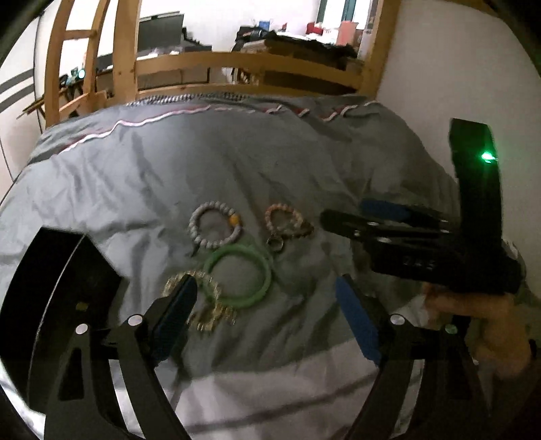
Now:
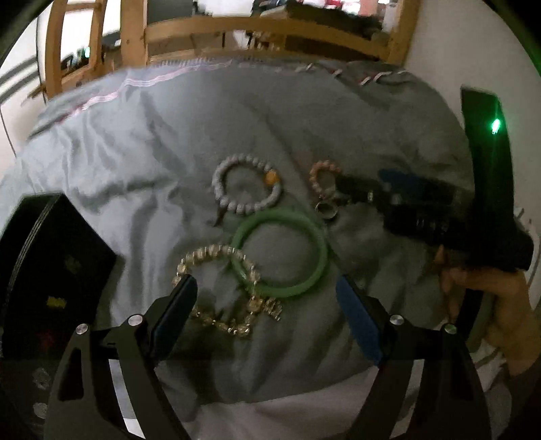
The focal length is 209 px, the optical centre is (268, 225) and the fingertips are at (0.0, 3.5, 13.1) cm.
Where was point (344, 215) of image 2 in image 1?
[290, 247]
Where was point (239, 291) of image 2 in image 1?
[207, 302]
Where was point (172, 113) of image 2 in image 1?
[159, 158]
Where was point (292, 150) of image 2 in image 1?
[253, 194]
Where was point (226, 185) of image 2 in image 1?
[199, 226]
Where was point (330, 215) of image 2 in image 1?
[278, 248]
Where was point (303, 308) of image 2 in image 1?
[252, 314]
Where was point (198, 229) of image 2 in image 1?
[179, 259]
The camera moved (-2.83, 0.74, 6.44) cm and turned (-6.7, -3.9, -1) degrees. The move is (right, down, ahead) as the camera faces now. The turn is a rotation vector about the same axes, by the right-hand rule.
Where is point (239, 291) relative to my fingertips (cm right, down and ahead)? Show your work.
Same point in image 1: (207, 302)
Lens distortion: too large to triangulate
Depth ≈ 13.4 cm
Right of the camera ≈ -1.9 cm
Down from the camera ≈ 4.4 cm
From the fingertips = (right, down, depth) − fingertips = (-1.9, 4.4, 13.4) − (0.0, 3.5, 13.1) = (-1.9, 0.9, 0.3) cm
Between the fingers? yes
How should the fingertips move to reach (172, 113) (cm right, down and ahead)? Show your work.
Same point in image 1: (159, 158)
Lens distortion: too large to triangulate
Depth ≈ 23.3 cm
Right of the camera ≈ -13.0 cm
Down from the camera ≈ -15.2 cm
From the fingertips = (right, down, depth) − fingertips = (-13.0, -15.2, 23.3) − (0.0, 3.5, 13.1) = (-13.0, -18.7, 10.2) cm
Between the fingers? no
